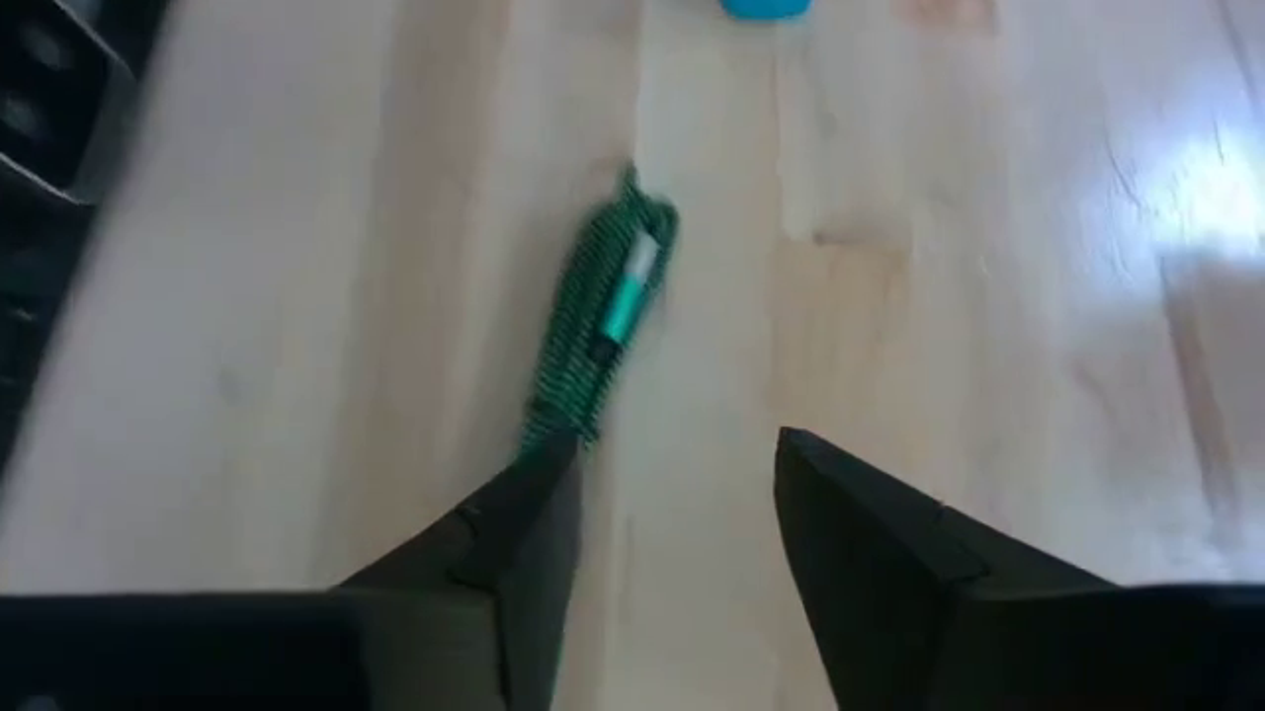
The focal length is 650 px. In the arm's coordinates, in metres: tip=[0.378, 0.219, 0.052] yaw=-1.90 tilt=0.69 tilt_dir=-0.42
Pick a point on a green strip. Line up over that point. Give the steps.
Green strip: pixel (599, 324)
Going straight down, the gripper lands at: (649, 501)
Gap right in the image ≈ -0.015 m
Gap up in the image ≈ 0.040 m
Image right, in the arm's axes = (cos(yaw), sin(yaw)) = (cos(-1.90), sin(-1.90)) = (-0.323, -0.946)
Image up, in the arm's axes = (-sin(yaw), cos(yaw)) = (0.946, -0.323)
Move = gap right × image right + gap up × image up = -0.015 × (-0.323, -0.946) + 0.040 × (0.946, -0.323) = (0.043, 0.001) m
New position = tip + move = (0.378, 0.219) + (0.043, 0.001) = (0.421, 0.220) m
Length of the move = √(0.043² + 0.001²) = 0.043 m
Lined up to begin with (within 0.02 m)? 0.043 ≥ 0.02, so no
